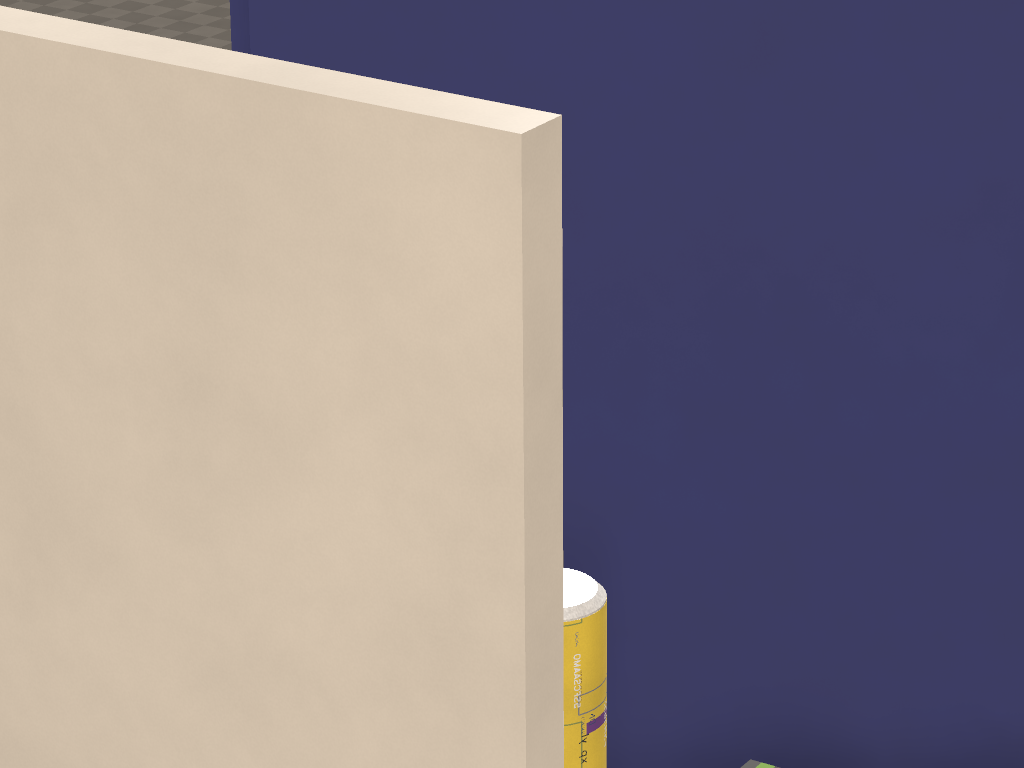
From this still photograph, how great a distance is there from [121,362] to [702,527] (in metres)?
0.641

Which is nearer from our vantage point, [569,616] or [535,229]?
[535,229]

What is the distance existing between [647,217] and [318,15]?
17.4 cm

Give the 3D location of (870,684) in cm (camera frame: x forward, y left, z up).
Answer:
(171.4, -17.0, -14.3)

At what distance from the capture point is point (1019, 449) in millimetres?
1667

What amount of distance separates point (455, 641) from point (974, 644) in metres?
0.705

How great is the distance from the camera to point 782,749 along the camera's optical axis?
1727mm

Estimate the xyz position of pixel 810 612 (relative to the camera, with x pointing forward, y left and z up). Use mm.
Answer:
(1700, -141, -108)

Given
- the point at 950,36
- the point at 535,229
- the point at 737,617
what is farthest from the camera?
the point at 737,617

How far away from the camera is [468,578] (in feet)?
3.385

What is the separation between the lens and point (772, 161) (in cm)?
161.7

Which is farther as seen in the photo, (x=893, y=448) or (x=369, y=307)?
(x=893, y=448)

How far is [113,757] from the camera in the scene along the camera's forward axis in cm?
113.9

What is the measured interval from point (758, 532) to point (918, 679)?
0.109 metres

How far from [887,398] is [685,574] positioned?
0.420ft

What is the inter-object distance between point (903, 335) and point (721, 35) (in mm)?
166

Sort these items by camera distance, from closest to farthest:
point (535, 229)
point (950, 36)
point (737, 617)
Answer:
1. point (535, 229)
2. point (950, 36)
3. point (737, 617)

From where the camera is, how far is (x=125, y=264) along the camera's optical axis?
1068mm

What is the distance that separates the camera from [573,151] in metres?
1.616

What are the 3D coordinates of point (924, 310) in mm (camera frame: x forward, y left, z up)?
(1642, -188, 33)

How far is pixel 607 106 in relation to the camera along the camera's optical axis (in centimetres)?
160.8

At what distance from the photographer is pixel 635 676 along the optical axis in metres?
1.714
